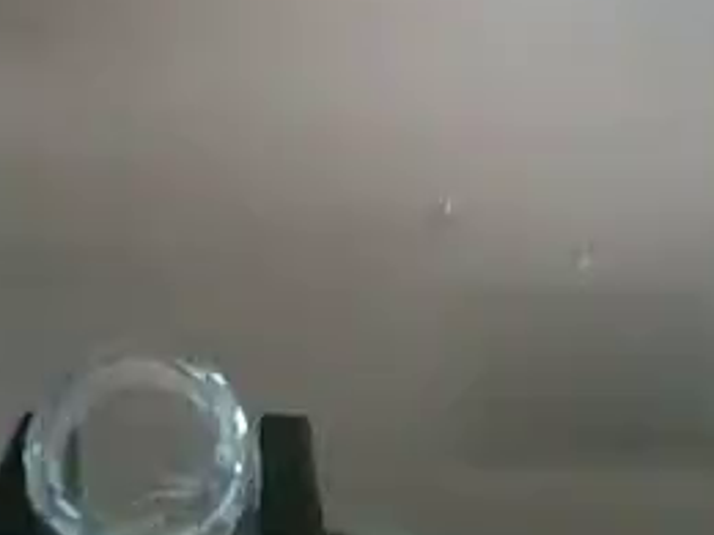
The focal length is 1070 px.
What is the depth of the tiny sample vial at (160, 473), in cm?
13.0
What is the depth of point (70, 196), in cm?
28.7
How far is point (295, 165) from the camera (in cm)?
28.5
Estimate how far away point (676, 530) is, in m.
0.247
